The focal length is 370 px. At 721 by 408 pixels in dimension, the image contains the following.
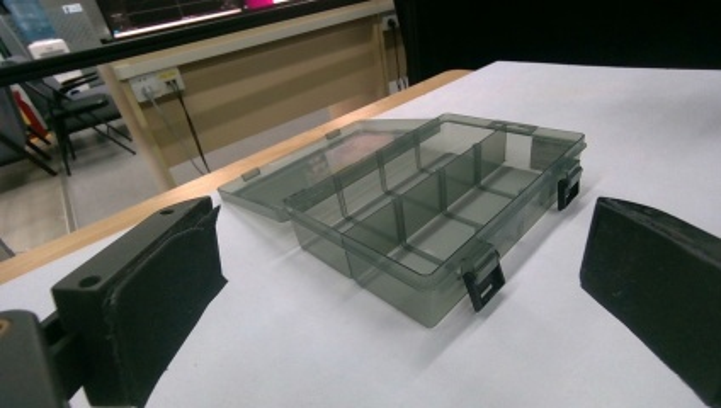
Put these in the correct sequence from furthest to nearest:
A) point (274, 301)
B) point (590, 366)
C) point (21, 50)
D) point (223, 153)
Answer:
point (21, 50) → point (223, 153) → point (274, 301) → point (590, 366)

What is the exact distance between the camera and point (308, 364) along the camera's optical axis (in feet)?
0.64

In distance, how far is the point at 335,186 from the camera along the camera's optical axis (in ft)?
0.97

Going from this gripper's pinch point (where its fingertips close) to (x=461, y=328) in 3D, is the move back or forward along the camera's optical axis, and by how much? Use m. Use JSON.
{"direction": "forward", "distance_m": 0.087}

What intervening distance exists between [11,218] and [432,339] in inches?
116.27

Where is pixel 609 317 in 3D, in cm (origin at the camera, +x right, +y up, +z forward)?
(12.9, -5.8, 19.0)

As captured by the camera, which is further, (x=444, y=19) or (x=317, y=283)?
(x=444, y=19)

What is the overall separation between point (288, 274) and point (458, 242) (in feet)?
0.40

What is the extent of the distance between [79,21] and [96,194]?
6.204ft

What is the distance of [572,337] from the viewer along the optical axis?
0.18m

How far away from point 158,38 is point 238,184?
3.734 ft

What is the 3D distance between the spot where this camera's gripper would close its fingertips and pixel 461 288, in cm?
11.3

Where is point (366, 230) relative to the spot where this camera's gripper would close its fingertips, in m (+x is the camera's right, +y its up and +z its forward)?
(-0.006, -0.015, 0.129)

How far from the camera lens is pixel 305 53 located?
162.2 centimetres

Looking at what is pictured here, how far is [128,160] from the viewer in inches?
108.24

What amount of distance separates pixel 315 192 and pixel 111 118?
3.57 metres

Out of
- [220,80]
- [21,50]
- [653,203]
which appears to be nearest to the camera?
[653,203]

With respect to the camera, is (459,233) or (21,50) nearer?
(459,233)

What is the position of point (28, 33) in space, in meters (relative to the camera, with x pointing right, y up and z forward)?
(-2.754, 1.418, 3.043)

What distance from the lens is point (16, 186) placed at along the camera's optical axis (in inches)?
106.65

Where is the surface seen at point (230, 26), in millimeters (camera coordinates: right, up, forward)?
(-490, 670, 1380)

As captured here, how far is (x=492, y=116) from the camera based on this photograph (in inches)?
17.67

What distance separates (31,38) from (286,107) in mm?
2940

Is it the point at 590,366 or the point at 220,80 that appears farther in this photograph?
the point at 220,80

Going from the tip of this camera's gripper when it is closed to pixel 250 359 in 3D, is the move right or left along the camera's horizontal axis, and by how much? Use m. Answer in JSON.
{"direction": "left", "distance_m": 0.071}

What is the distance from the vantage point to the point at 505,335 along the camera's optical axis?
7.49 inches

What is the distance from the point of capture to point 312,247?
0.27m
